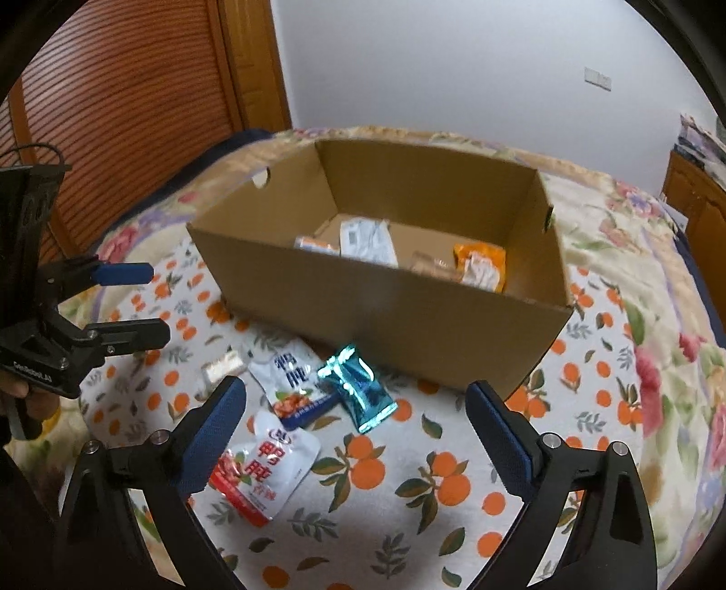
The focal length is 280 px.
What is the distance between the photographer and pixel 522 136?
1174 millimetres

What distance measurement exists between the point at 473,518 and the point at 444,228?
345mm

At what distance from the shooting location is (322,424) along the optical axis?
0.701ft

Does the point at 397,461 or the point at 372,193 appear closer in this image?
the point at 397,461

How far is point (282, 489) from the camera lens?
174mm

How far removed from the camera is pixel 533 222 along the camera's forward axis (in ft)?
0.755

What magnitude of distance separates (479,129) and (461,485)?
170.3cm

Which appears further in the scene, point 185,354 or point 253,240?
point 185,354

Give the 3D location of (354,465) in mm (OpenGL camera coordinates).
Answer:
(-1, -126, -188)

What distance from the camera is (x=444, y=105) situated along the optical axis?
125.9 cm

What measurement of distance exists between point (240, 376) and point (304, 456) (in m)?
0.109

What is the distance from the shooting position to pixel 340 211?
0.428 meters

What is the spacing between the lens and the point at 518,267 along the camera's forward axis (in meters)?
0.252

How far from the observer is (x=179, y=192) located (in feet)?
1.788

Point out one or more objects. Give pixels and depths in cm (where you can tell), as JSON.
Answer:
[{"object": "open cardboard box", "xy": [409, 318], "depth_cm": 17.3}, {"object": "teal foil packet", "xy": [359, 386], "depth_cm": 20.5}, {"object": "floral bedspread", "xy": [635, 236]}, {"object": "wooden slatted door", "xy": [114, 114]}, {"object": "small clear-wrapped bar", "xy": [223, 366]}]

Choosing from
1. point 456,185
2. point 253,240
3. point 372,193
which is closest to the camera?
point 253,240

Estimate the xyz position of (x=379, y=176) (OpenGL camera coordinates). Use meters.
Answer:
(0.033, 0.172, -0.358)

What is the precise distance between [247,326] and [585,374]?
36.7 centimetres
